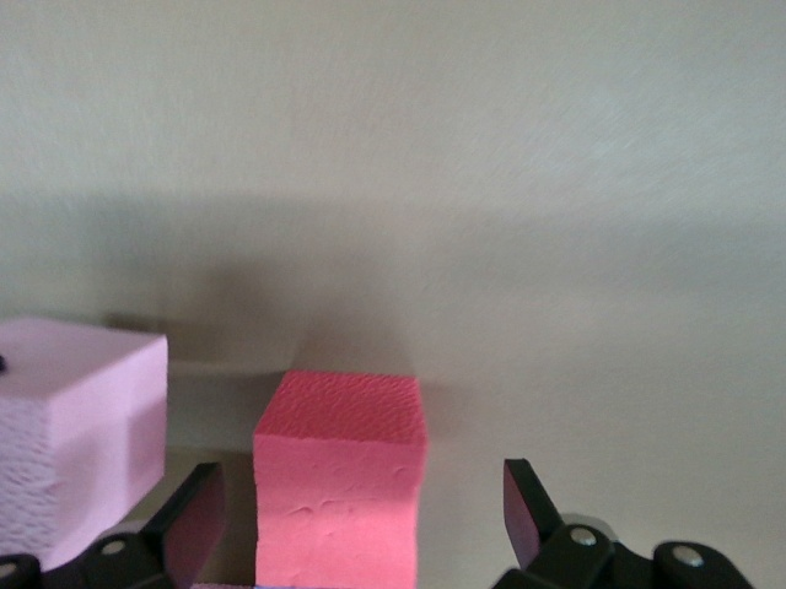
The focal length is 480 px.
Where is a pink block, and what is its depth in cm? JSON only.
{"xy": [339, 438], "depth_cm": 16.0}
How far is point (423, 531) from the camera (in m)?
0.24
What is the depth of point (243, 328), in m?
0.21
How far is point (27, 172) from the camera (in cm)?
19.9
